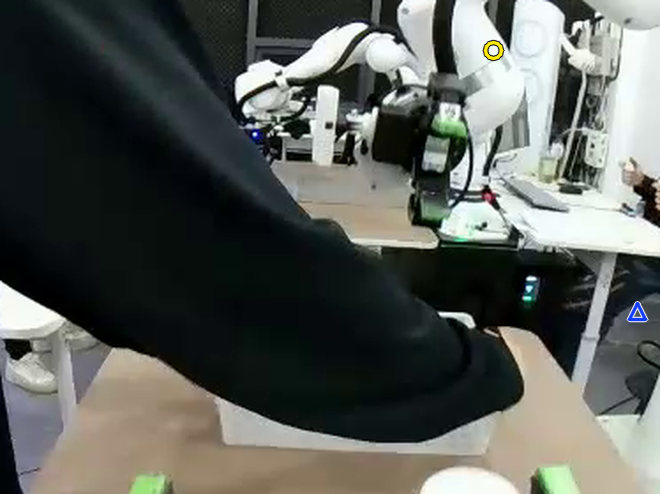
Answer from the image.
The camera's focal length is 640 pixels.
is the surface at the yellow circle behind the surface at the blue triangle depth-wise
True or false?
false
